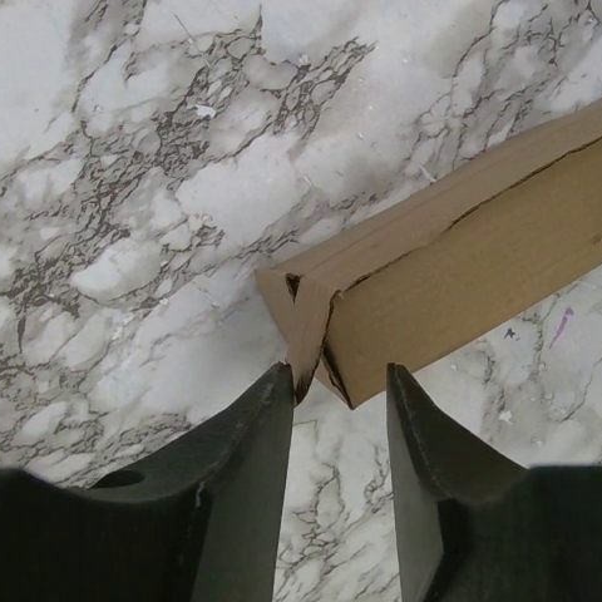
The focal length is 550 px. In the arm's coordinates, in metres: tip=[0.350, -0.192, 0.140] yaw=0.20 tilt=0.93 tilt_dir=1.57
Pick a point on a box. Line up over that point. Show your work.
Box: pixel (443, 266)
Going straight down, the gripper lands at: (317, 367)
Error right in the picture: about 0.042 m
Error up in the picture: about 0.033 m
Picture right, in the arm's axes = (cos(yaw), sin(yaw)) = (cos(0.20), sin(0.20)) = (0.980, 0.199)
Picture up, in the arm's axes = (-sin(yaw), cos(yaw)) = (-0.199, 0.980)
Move = error right * picture right + error up * picture up = 0.042 * (0.980, 0.199) + 0.033 * (-0.199, 0.980) = (0.035, 0.041) m
New position = tip + move = (0.350, -0.192) + (0.035, 0.041) = (0.385, -0.151) m
Distance to move = sqrt(0.035^2 + 0.041^2) = 0.054 m
Already lined up (within 0.02 m)? 0.054 >= 0.02, so no
